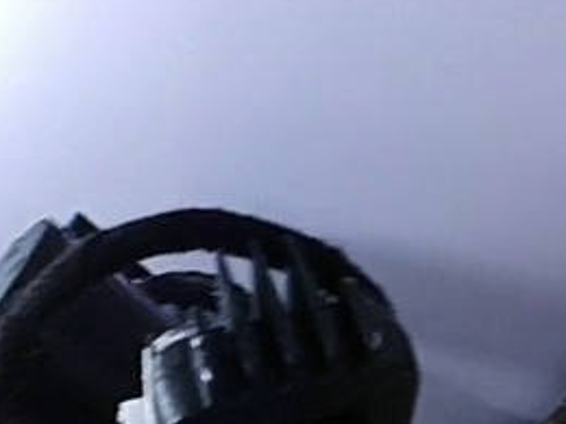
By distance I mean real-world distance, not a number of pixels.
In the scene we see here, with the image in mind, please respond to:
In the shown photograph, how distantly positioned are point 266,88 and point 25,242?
43.4 cm

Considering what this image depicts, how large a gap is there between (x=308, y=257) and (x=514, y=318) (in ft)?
1.980

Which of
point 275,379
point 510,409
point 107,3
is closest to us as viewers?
point 275,379

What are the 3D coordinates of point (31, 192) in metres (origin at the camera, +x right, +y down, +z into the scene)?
(-0.225, -0.022, 0.647)

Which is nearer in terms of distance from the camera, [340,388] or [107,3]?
[340,388]

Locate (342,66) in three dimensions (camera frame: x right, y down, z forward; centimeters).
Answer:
(4.8, -12.4, 62.8)

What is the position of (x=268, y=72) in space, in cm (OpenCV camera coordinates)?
(-1.4, -11.8, 62.8)

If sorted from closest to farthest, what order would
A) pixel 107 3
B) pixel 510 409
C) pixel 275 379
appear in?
pixel 275 379 → pixel 107 3 → pixel 510 409

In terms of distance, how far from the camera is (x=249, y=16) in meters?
0.620

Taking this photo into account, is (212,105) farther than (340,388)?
Yes

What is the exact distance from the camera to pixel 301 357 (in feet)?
0.304

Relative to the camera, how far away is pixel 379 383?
0.317 feet

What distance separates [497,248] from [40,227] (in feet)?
1.691

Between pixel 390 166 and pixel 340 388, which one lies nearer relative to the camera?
pixel 340 388

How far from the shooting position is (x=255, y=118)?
635mm

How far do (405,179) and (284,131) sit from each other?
11.3 cm

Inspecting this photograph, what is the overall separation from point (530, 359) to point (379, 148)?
9.79 inches

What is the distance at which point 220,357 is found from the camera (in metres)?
0.093

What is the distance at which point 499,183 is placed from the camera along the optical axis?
64.3 cm

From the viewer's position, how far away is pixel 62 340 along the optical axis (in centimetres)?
18.6

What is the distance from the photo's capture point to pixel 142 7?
61.9 centimetres

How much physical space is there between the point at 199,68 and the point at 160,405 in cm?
55.6

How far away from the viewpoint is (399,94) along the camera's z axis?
631 mm
